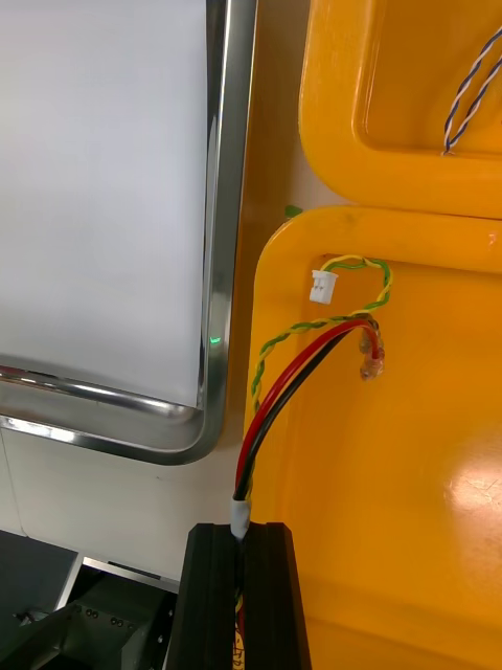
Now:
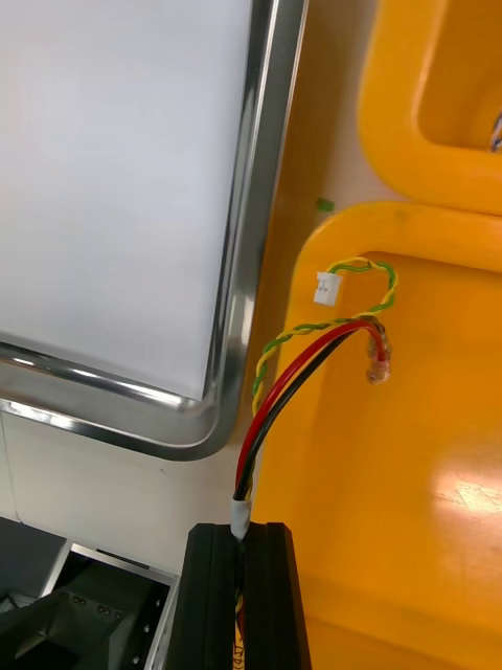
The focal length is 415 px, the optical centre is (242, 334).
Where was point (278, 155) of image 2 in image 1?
[241, 167]
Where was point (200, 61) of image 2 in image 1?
[167, 83]
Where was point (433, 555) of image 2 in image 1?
[428, 549]
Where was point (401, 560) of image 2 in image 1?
[397, 556]
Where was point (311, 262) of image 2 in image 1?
[271, 266]
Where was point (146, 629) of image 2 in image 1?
[160, 640]
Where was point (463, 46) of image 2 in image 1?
[411, 55]
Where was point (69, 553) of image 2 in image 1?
[81, 566]
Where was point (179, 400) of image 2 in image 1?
[169, 407]
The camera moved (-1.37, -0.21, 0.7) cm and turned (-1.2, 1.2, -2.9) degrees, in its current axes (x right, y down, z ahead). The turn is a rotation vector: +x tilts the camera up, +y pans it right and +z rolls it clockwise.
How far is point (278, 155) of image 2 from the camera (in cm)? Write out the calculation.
In image 1: (241, 167)
Lens distortion: small
Corrected for the turn = (241, 167) rotated by (1.2, -1.2, 2.9) degrees = (241, 157)
Shift in x = 241 − 278 = -37 px
Pixels from centre = 241 − 242 = -1 px
Depth = (focal length × move right − pixels from centre × move ahead) / shift = (415 × (-1.37) − (-1) × 0.7) / (-37) = (-568.55 − (-0.7)) / (-37) = -567.85 / (-37) = 15.3 cm
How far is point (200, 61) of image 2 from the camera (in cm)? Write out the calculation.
In image 1: (167, 83)
Lens distortion: small
Corrected for the turn = (167, 83) rotated by (1.2, -1.2, 2.9) degrees = (170, 66)
Shift in x = 170 − 200 = -30 px
Pixels from centre = 170 − 242 = -72 px
Depth = (focal length × move right − pixels from centre × move ahead) / shift = (415 × (-1.37) − (-72) × 0.7) / (-30) = (-568.55 − (-50.4)) / (-30) = -518.15 / (-30) = 17.3 cm
